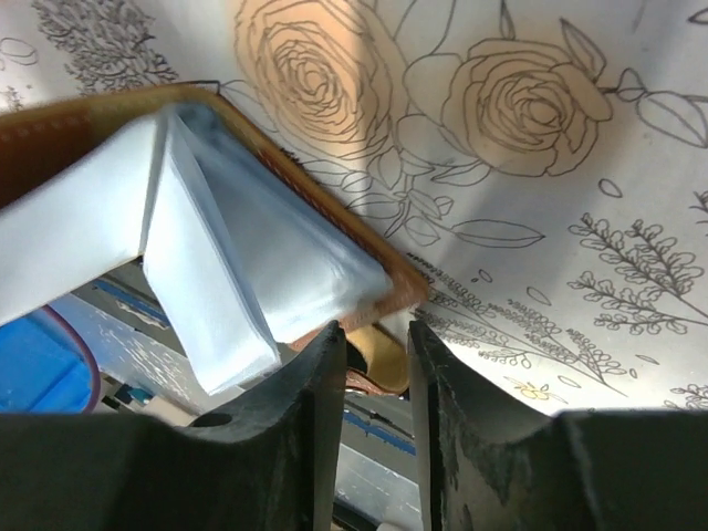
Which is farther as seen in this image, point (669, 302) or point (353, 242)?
point (353, 242)

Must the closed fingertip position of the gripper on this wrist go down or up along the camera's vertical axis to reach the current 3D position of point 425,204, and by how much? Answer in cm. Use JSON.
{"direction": "up", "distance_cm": 3.4}

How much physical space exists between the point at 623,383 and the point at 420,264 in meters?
0.061

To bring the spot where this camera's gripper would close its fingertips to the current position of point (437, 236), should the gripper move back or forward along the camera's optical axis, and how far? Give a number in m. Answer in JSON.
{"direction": "back", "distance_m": 0.035}

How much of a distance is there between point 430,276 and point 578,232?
44 mm

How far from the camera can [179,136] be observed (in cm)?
11.6

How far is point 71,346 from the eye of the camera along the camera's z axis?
0.731 m

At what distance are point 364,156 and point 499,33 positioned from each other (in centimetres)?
4.1

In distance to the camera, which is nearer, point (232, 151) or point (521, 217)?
point (521, 217)

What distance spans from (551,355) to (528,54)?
83 mm

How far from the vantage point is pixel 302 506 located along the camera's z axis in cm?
7.4

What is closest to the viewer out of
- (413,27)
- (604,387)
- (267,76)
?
(413,27)

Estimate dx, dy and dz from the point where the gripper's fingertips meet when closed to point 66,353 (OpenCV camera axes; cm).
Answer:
(-44.3, 11.4, 59.5)

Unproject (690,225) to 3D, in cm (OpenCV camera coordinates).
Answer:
(5.7, -0.7, 7.7)

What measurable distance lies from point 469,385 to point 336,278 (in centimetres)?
5.1

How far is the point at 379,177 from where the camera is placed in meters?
0.109

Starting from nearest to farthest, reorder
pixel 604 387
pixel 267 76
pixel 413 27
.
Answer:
pixel 413 27
pixel 267 76
pixel 604 387

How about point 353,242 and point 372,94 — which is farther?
point 353,242

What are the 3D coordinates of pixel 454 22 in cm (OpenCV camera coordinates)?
(1.6, -3.8, 7.4)

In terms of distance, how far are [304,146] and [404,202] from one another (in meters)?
0.027

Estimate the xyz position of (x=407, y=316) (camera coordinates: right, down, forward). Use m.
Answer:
(0.017, 0.016, 0.149)

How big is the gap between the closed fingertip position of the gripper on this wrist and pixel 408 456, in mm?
138

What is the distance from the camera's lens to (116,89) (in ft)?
0.452

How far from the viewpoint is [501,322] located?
4.99 inches

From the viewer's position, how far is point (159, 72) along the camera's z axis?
0.397 ft

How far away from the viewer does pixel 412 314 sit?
148 mm

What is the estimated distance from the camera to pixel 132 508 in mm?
33
